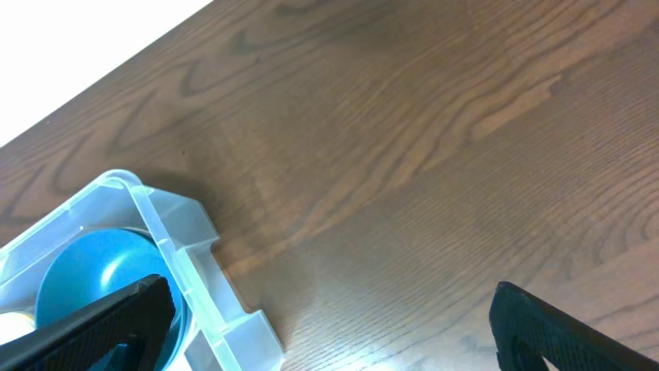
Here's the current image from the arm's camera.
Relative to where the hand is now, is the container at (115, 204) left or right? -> left
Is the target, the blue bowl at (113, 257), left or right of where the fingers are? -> left
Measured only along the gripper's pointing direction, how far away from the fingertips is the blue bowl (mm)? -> 247 mm
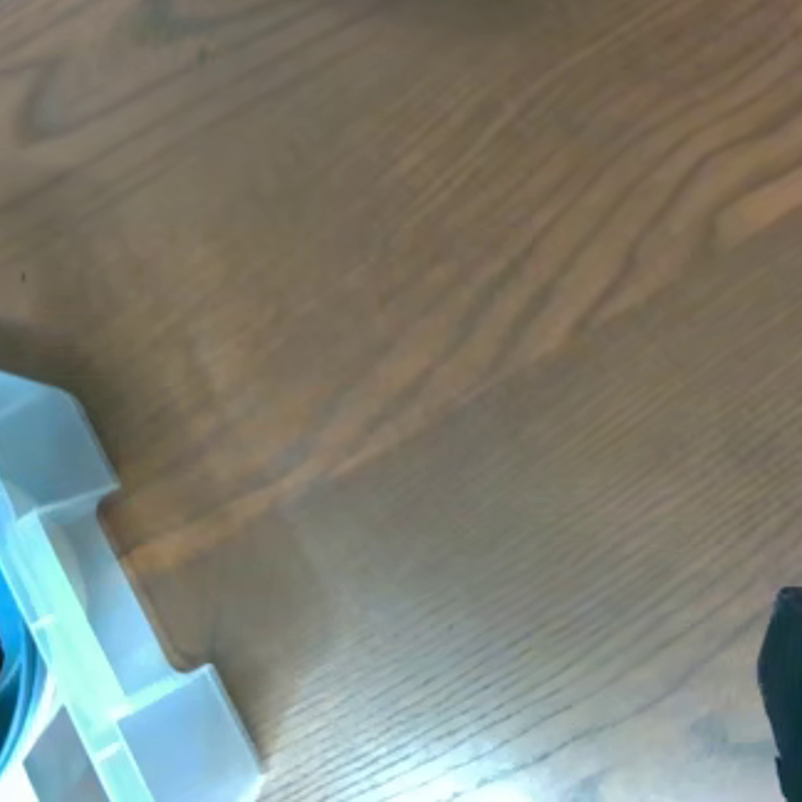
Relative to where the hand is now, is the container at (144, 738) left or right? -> left
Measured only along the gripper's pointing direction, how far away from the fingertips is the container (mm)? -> 147 mm
